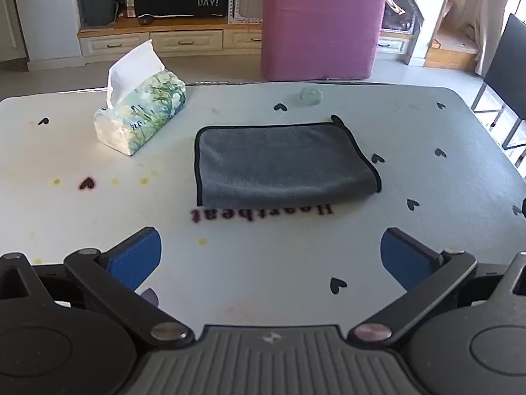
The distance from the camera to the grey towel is 58.7 centimeters.
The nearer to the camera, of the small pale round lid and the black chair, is the small pale round lid.
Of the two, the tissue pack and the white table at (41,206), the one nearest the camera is the white table.
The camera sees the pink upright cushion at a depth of 193.4 centimeters.
